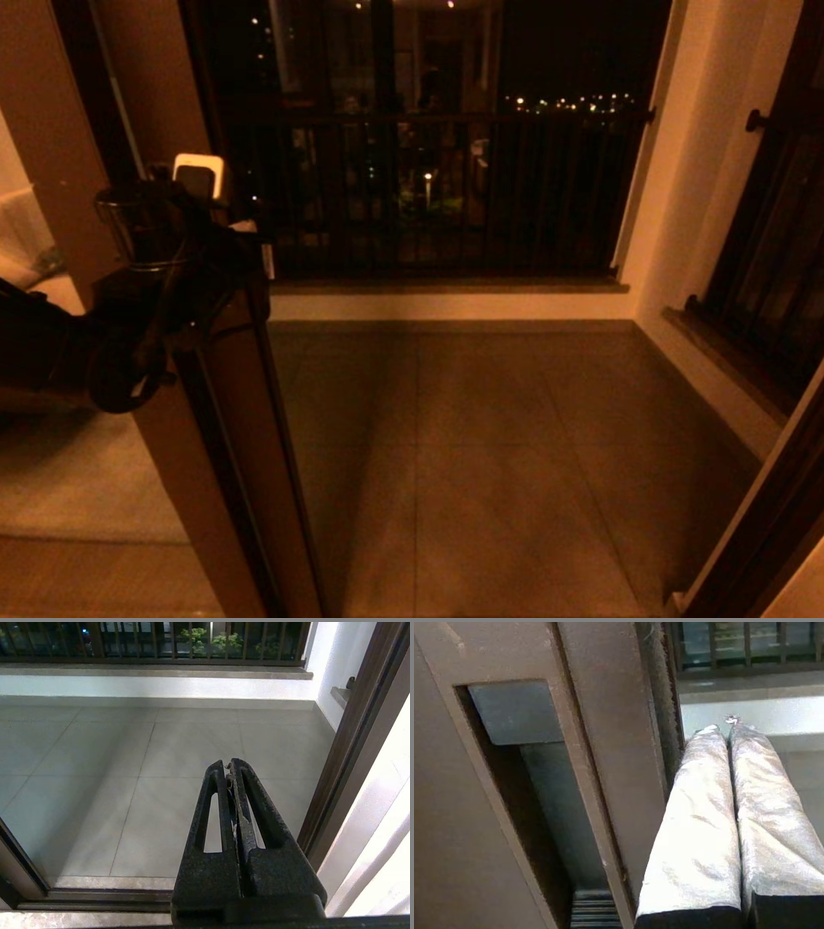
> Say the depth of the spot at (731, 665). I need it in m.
1.84 metres
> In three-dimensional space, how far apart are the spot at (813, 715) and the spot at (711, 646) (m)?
0.47 metres
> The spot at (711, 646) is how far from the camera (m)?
1.82 metres
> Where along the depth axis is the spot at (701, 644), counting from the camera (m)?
1.83 metres
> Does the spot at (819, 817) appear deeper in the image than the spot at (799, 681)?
No
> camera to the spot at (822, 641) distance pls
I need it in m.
1.71 metres
